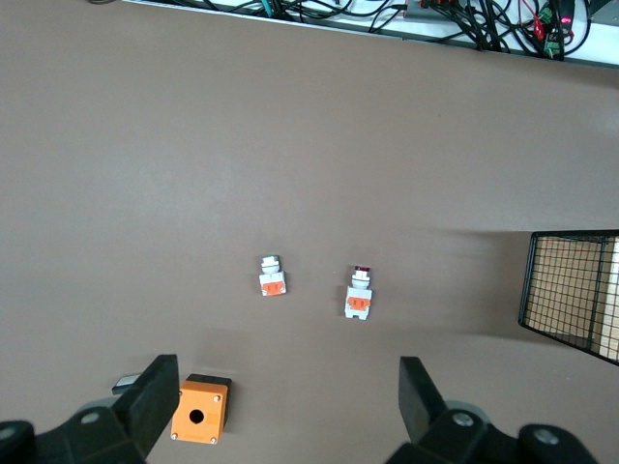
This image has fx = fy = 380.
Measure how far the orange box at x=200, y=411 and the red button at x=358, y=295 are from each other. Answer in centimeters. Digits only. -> 29.8
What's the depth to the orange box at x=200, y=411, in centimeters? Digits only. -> 56.5
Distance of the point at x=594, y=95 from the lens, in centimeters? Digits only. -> 61.5
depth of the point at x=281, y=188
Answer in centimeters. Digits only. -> 61.5
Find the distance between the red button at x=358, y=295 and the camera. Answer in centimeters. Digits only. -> 58.4
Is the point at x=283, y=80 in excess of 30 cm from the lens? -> yes
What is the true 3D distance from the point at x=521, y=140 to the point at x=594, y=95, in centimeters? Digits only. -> 14.2
